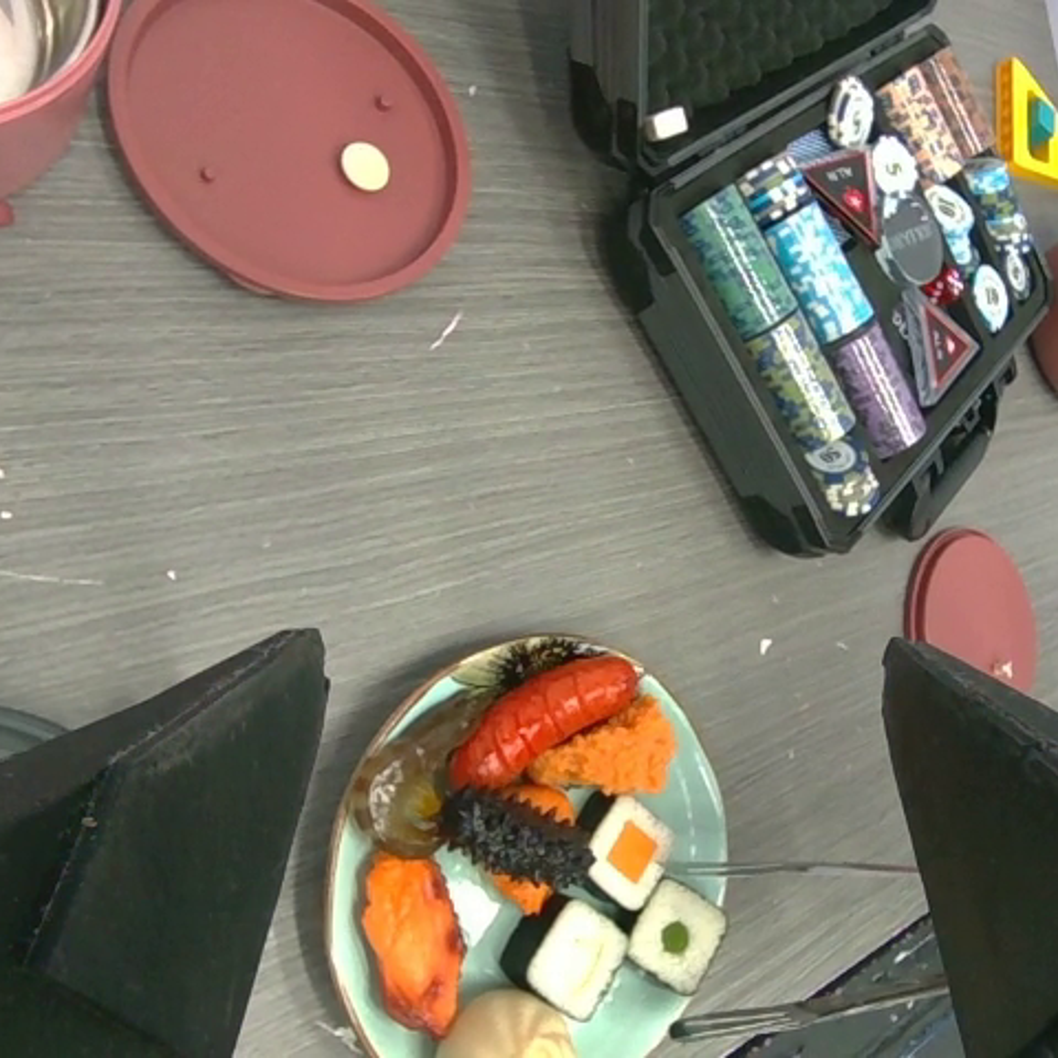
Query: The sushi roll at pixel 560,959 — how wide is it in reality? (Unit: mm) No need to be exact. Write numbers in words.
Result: Forty-six millimetres
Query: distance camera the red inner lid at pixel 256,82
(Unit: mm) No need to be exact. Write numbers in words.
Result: Three hundred eighty-five millimetres
